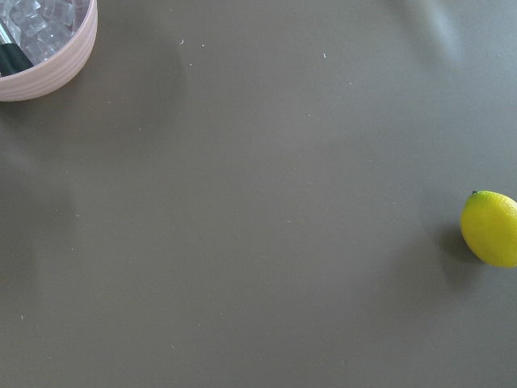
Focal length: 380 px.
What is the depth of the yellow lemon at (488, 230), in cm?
41.7
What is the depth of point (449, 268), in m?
0.43
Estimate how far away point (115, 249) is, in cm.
39.5
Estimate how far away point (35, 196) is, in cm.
40.0
